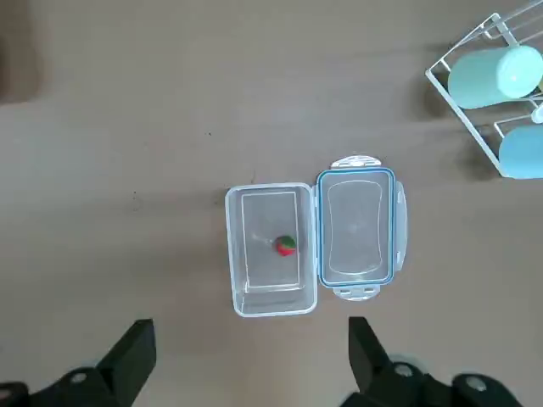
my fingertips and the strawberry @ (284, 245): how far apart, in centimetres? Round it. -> 39 centimetres.
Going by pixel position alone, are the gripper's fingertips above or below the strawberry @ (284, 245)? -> Below.
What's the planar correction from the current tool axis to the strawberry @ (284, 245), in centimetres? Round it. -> 3 centimetres to the right / 6 centimetres down.
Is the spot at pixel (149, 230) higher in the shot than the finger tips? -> Yes.
